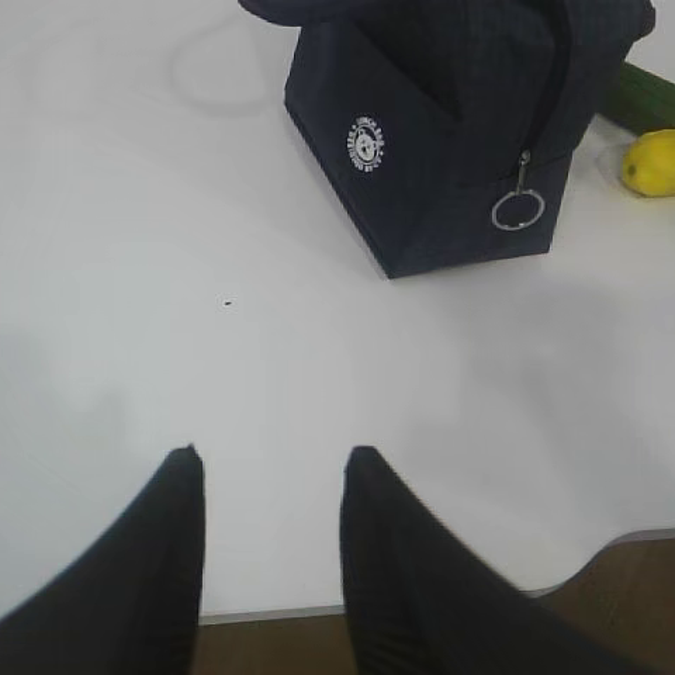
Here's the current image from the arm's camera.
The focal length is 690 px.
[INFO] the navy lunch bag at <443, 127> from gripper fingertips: 30.8 centimetres
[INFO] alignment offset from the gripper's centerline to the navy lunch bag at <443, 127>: right: 9.5 centimetres / up: 3.5 centimetres
